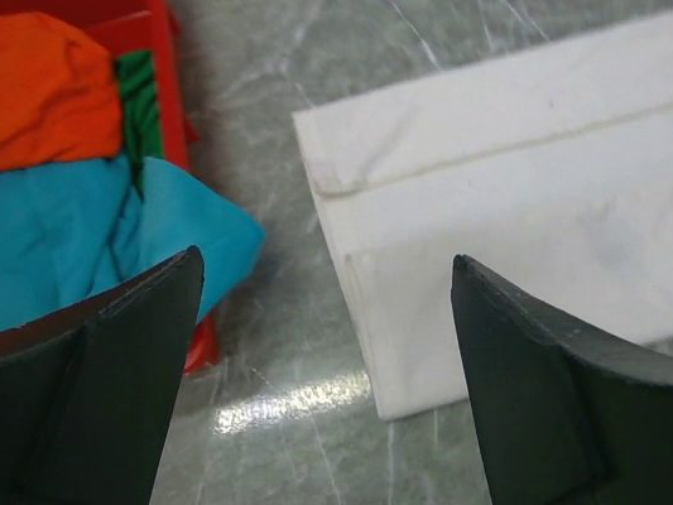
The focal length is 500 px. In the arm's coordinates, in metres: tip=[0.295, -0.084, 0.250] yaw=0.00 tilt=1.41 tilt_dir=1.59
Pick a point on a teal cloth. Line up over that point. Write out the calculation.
Teal cloth: pixel (39, 239)
Going straight down, the gripper lands at: (365, 394)
Error right in the picture ≈ -0.252 m
Error up in the picture ≈ 0.106 m
Picture right, in the arm's axes = (cos(yaw), sin(yaw)) = (cos(0.00), sin(0.00)) = (1.000, 0.000)
Picture up, in the arm's axes = (-sin(yaw), cos(yaw)) = (0.000, 1.000)
Move = error right · picture right + error up · picture up = -0.252 · (1.000, 0.000) + 0.106 · (0.000, 1.000) = (-0.252, 0.106) m
Goal = tip + move = (0.295, -0.084) + (-0.252, 0.106) = (0.043, 0.022) m
Length of the move = √((-0.252)² + 0.106²) = 0.273 m
Already lined up (within 0.02 m)? 0.273 ≥ 0.02, so no
